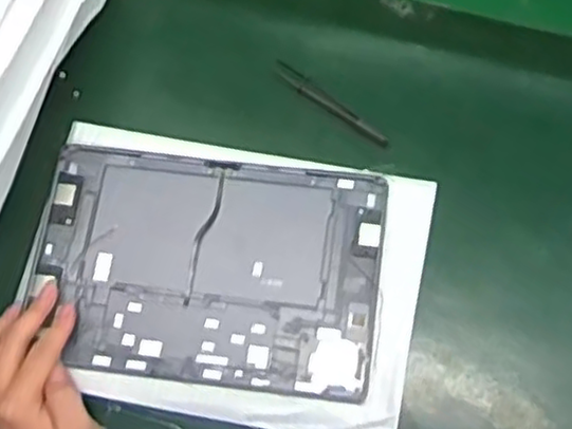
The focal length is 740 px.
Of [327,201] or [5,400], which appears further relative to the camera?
[327,201]

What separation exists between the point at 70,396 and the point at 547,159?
1.255ft

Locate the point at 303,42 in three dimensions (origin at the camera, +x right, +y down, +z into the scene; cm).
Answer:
(1.4, -13.8, 59.3)

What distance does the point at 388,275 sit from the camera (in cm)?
53.9

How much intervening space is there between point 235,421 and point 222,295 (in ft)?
0.293

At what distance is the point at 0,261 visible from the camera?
57.1 centimetres

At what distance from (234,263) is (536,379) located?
0.232 m

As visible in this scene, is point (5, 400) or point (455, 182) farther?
point (455, 182)

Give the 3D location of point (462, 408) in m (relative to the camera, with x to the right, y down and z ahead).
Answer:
(0.123, 0.135, 0.512)

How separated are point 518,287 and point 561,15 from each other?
0.828 ft

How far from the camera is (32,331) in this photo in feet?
1.726

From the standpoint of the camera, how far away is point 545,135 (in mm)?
554

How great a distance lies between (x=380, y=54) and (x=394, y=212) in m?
0.131

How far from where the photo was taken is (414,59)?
1.924ft

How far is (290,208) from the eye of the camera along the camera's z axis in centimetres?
56.0

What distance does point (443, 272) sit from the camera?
0.539 m

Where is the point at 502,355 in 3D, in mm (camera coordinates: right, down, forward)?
(154, 101, 522)

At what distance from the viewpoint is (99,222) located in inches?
22.36

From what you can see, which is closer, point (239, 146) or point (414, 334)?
point (414, 334)

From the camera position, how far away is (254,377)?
20.66 inches

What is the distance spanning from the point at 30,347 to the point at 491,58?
407mm
